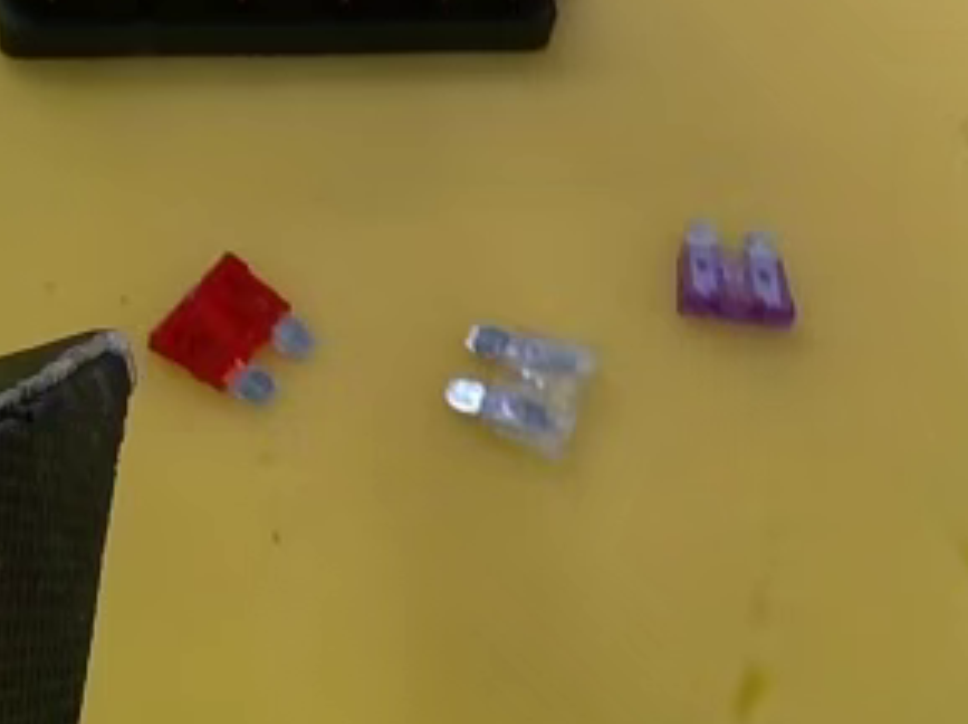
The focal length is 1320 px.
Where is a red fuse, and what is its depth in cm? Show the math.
Location: (229, 320)
Opposite edges: (199, 377), (273, 291)
Size in the image = sqrt((273 - 199)^2 + (377 - 291)^2) = 113 px
Real size: about 1.7 cm
Depth = focal length * real size / size in the image = 1320 * 1.7 / 113 = 19.9 cm
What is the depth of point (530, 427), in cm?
18.8
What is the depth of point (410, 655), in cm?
16.9
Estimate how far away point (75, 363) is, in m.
0.09
